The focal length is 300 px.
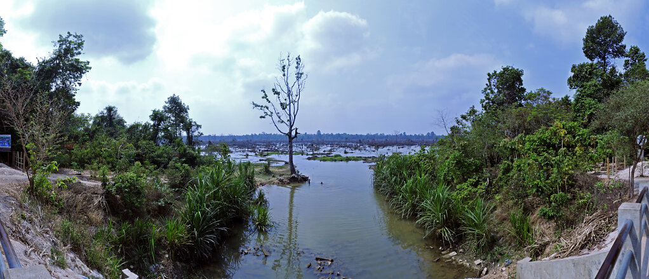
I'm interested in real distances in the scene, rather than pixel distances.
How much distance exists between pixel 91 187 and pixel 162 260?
2.46 metres

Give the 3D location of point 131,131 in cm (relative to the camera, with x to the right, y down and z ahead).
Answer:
(-1073, -42, 1653)

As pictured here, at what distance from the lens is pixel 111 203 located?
20.9 feet

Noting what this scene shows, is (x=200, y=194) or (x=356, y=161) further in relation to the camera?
(x=356, y=161)

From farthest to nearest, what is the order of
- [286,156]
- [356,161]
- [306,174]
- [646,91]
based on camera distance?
[286,156]
[356,161]
[306,174]
[646,91]

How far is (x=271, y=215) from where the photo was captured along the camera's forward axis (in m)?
9.38

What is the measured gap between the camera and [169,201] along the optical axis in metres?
7.51

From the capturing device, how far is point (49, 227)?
445cm

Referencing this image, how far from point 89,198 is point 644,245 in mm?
8313

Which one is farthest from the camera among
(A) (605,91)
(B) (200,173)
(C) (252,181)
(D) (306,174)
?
(D) (306,174)

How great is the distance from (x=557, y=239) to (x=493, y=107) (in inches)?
387

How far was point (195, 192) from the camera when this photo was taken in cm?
711

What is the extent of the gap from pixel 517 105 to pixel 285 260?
13731mm

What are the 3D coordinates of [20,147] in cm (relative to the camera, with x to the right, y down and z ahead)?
(-1121, 30, 1095)

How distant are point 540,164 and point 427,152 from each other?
5.89 metres

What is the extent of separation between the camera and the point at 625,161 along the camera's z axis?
23.8 feet

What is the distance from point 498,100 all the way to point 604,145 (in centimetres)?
988

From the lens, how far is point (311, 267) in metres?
6.20

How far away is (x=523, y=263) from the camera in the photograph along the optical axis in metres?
4.78

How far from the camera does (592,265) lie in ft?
12.2

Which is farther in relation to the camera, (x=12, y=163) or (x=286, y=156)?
(x=286, y=156)

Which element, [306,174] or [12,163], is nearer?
[12,163]

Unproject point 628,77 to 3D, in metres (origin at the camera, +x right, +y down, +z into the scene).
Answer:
(13.90, -2.82, 13.59)
